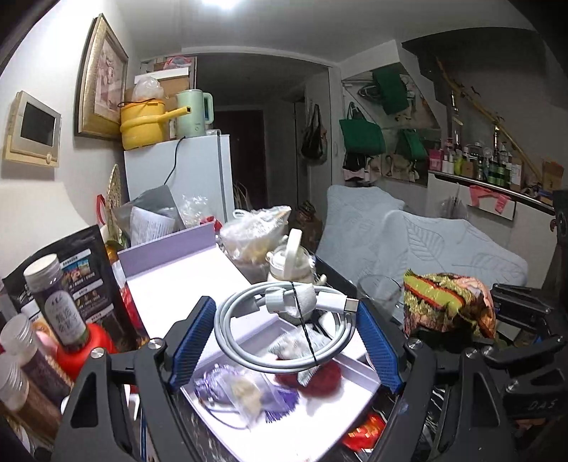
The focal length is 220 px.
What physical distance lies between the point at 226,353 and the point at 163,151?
0.98 metres

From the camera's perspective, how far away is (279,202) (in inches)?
149.94

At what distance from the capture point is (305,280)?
1.325 feet

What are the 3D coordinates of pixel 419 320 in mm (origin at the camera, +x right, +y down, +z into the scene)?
(74, 48, 95)

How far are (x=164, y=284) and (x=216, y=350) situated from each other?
163 mm

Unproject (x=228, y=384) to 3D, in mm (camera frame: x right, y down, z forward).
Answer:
(-84, 229, 262)

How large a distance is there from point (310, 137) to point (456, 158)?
1.47 m

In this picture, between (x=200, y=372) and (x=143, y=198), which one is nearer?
(x=200, y=372)

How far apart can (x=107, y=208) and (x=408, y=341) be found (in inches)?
25.39

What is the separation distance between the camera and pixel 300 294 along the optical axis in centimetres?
11.1

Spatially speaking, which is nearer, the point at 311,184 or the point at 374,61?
the point at 374,61

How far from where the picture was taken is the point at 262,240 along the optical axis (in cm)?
49.1

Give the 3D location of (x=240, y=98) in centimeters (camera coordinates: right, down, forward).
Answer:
(-68.3, -210.7, 297.5)

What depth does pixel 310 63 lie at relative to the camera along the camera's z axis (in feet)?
5.23

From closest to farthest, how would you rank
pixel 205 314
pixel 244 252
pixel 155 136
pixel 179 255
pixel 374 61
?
pixel 205 314
pixel 179 255
pixel 244 252
pixel 155 136
pixel 374 61

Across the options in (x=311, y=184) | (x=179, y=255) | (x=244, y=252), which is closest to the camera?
(x=179, y=255)

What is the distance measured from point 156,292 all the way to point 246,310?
1.064 feet

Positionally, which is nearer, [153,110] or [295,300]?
[295,300]

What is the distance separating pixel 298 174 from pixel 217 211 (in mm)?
2275

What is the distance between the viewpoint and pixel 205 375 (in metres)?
0.27

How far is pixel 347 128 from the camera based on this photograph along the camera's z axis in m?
1.72

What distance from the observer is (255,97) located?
294.9 cm

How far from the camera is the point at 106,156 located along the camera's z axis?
690 millimetres
